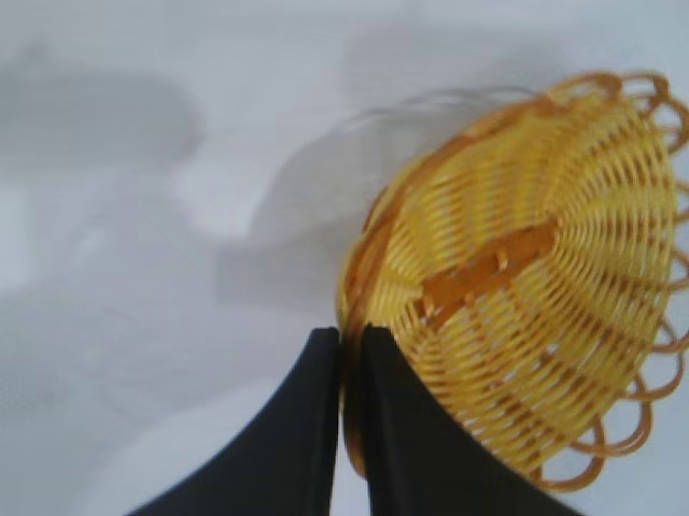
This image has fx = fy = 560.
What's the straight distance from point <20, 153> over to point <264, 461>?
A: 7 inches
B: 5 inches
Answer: A: 7 inches
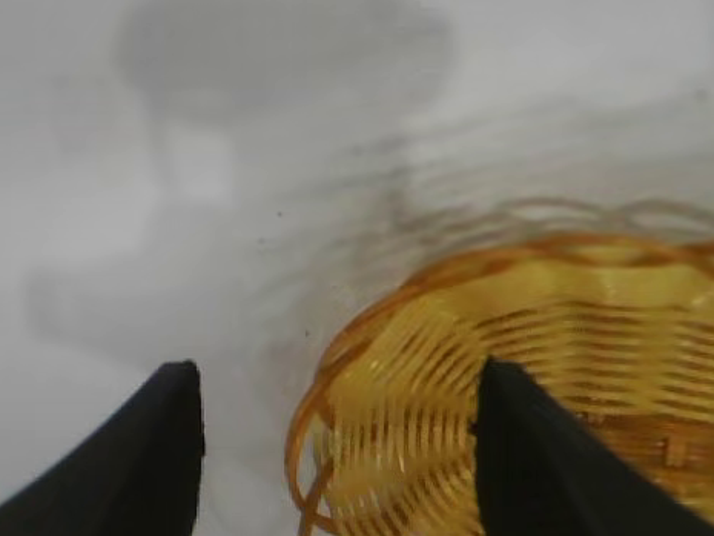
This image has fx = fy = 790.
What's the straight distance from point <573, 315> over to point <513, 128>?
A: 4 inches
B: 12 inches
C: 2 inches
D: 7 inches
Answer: C: 2 inches
